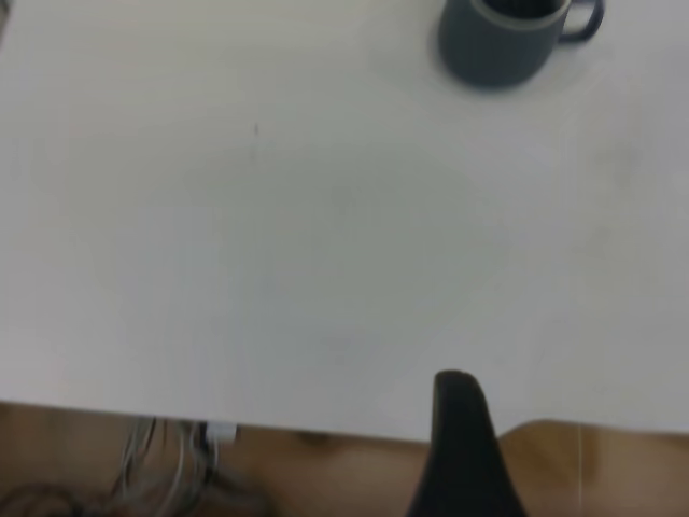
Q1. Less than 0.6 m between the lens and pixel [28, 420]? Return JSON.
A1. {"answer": false}

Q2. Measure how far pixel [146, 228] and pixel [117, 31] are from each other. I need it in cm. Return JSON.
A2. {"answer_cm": 17.2}

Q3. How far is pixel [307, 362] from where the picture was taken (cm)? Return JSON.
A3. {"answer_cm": 47.1}

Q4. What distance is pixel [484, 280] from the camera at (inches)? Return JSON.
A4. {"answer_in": 19.4}

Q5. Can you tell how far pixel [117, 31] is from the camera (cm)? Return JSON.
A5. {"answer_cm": 53.8}

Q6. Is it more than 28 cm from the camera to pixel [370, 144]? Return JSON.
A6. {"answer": true}

